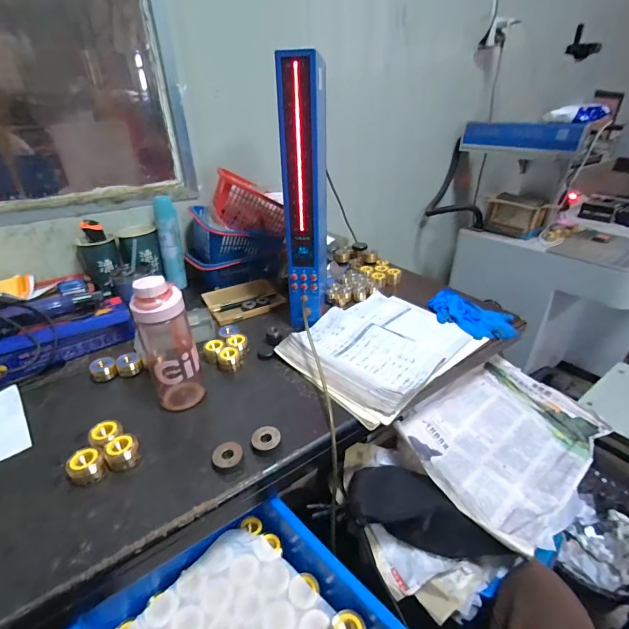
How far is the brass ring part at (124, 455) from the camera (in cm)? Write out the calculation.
Endpoints: (122, 434), (122, 471)
Actual span ≈ 5.1 cm
Span in pixels = 471 - 434 = 37 px
Focal length ≈ 350 px
Distance from the camera = focal length * actual span / span in pixels = 350 * 5.1 / 37 = 48.2 cm
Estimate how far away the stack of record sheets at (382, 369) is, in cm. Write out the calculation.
Endpoints: (275, 351), (487, 339)
Actual span ≈ 41.9 cm
Span in pixels = sqrt((487 - 275)^2 + (351 - 339)^2) = 212 px
Distance from the camera = focal length * actual span / span in pixels = 350 * 41.9 / 212 = 69.2 cm
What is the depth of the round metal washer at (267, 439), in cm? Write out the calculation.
Endpoints: (250, 439), (281, 439)
Actual span ≈ 4.3 cm
Span in pixels = 281 - 250 = 31 px
Distance from the camera = focal length * actual span / span in pixels = 350 * 4.3 / 31 = 48.5 cm
